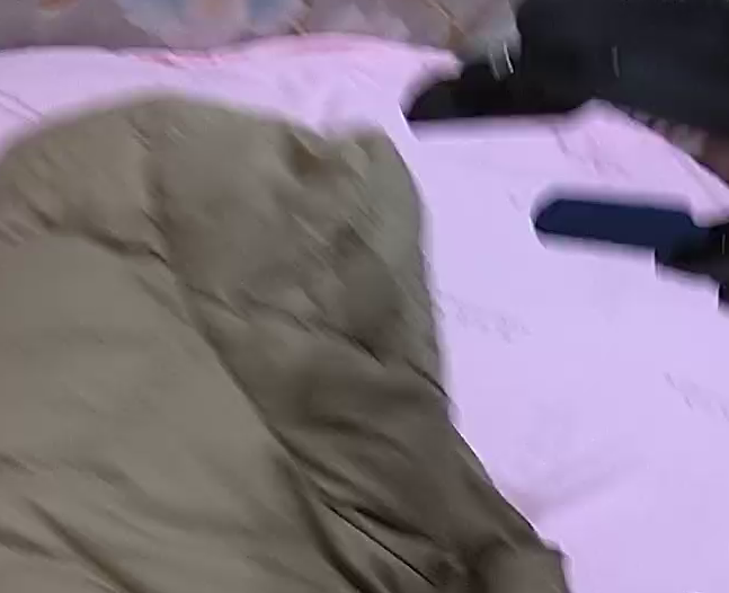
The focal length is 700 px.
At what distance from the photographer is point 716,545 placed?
365 millimetres

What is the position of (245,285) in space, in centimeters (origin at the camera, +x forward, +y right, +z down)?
(21.6, -3.8, -0.4)

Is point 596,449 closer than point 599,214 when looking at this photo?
No

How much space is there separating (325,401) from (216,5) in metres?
0.690

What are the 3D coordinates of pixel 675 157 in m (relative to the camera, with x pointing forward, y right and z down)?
(0.926, 0.440, -0.218)

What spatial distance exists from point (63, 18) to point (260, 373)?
0.673 meters

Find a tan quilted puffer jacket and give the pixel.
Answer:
(160, 529)

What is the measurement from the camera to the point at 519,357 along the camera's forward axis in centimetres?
47.4

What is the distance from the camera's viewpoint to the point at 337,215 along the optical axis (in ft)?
0.746

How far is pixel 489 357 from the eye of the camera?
18.33 inches

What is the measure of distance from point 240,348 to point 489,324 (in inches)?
12.60

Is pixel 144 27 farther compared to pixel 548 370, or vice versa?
pixel 144 27

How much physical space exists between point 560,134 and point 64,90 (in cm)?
61.1

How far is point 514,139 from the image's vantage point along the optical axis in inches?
33.23

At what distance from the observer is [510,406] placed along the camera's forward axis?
0.427 meters

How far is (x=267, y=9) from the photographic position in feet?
2.576

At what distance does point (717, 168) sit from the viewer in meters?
1.036

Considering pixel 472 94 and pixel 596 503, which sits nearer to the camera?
pixel 472 94
